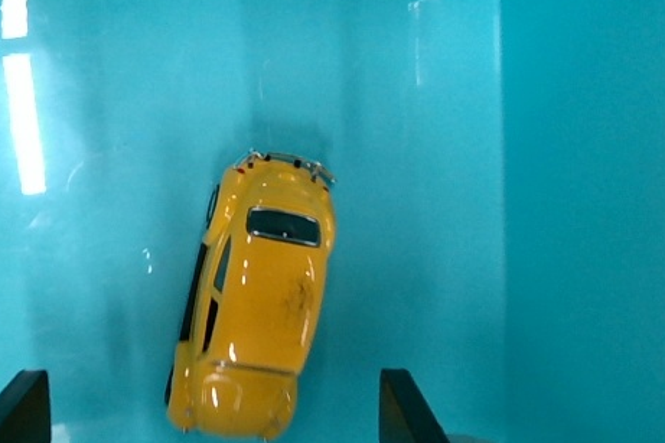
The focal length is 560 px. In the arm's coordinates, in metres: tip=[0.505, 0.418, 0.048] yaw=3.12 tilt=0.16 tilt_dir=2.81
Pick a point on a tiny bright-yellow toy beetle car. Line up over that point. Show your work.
Tiny bright-yellow toy beetle car: pixel (254, 300)
Going straight down, the gripper lands at: (213, 364)
Gap right in the image ≈ 0.014 m
Gap up in the image ≈ 0.020 m
Image right, in the arm's axes = (cos(yaw), sin(yaw)) = (cos(3.12), sin(3.12)) = (-1.000, 0.022)
Image up, in the arm's axes = (-sin(yaw), cos(yaw)) = (-0.022, -1.000)
Move = gap right * image right + gap up * image up = 0.014 * (-1.000, 0.022) + 0.020 * (-0.022, -1.000) = (-0.014, -0.020) m
New position = tip + move = (0.505, 0.418) + (-0.014, -0.020) = (0.491, 0.398) m
Length of the move = sqrt((-0.014)^2 + (-0.020)^2) = 0.024 m
Lined up already (within 0.02 m)? 0.024 >= 0.02, so no
